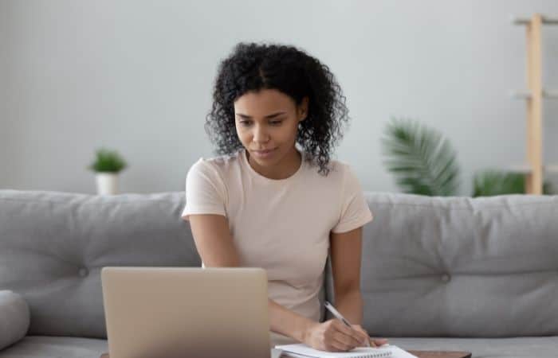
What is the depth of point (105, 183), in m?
4.09
